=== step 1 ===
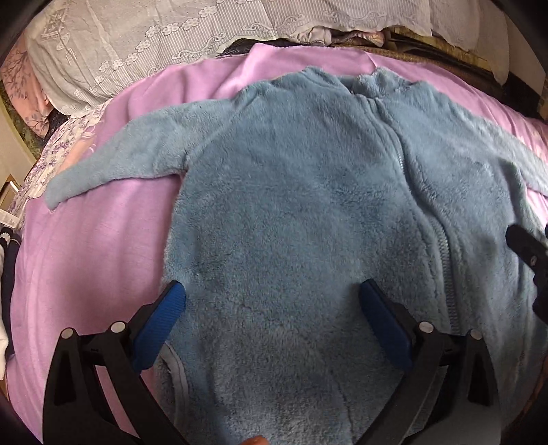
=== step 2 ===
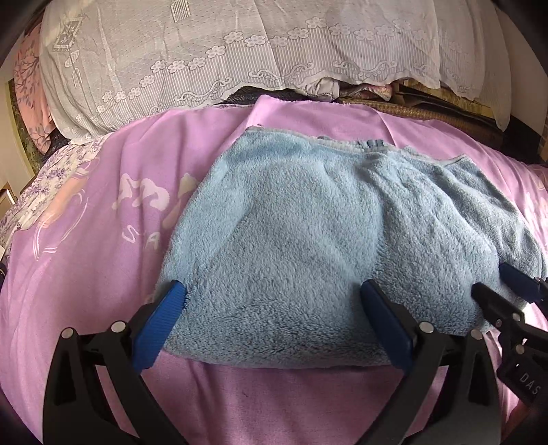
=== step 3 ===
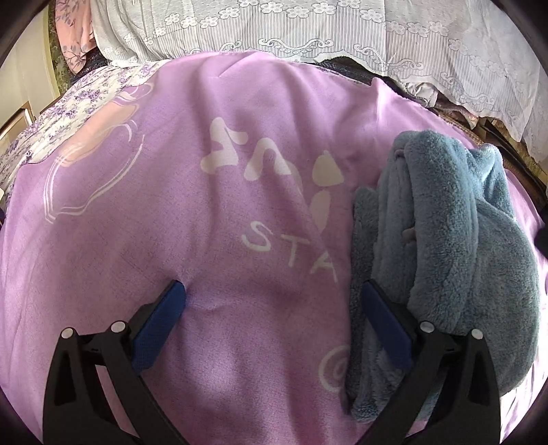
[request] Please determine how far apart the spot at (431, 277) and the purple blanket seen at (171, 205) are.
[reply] 15.5 centimeters
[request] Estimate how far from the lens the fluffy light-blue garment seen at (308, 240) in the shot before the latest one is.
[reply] 12.9 centimeters
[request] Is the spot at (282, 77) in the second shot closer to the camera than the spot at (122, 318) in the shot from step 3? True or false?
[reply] false
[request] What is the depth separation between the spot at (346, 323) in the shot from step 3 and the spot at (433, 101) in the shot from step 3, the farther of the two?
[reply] 24.6 centimeters
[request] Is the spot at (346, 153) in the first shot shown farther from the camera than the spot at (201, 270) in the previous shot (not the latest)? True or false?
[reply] true
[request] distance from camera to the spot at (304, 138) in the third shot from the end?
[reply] 16.5 centimeters
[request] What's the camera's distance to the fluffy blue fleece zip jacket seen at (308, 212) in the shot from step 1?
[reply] 12.2 centimeters
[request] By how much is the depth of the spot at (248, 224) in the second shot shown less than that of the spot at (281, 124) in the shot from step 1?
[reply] 4.0 centimeters
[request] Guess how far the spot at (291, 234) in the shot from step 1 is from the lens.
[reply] 11.5 centimeters
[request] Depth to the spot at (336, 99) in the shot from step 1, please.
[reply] 19.3 centimeters
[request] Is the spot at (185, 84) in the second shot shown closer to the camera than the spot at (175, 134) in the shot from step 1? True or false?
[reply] false
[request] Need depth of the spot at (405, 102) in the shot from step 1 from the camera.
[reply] 18.4 centimeters
